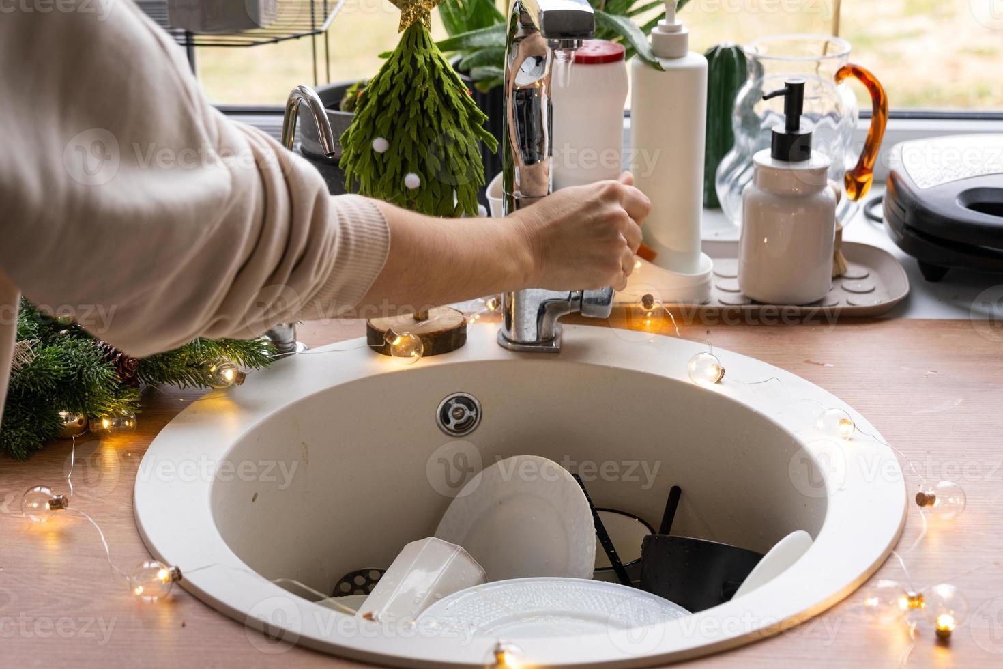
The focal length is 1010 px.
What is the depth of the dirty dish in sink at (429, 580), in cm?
80.8
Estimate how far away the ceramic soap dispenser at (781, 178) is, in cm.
99.1
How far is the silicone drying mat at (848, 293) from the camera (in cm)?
103.8
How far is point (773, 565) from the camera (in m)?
0.70
